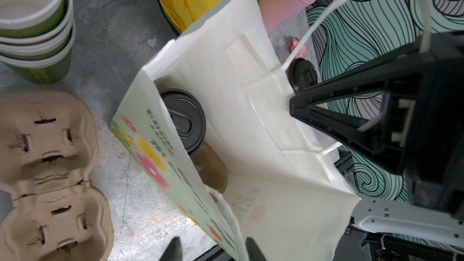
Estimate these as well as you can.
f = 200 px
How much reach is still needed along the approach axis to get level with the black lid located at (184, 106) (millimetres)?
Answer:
around 180 mm
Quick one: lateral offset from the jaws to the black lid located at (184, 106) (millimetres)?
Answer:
left 33 mm
